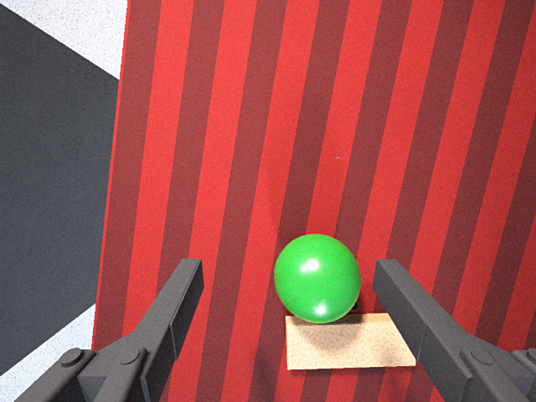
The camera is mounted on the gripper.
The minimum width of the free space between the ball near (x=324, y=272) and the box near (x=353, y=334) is 1.9 cm.
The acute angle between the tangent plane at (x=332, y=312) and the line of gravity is 63°.
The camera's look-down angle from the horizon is 84°.
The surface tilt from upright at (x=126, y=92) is 90°.
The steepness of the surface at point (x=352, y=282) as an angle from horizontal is 39°.
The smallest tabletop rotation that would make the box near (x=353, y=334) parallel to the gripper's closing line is 2°.
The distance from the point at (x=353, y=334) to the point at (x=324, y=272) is 8.4 cm.
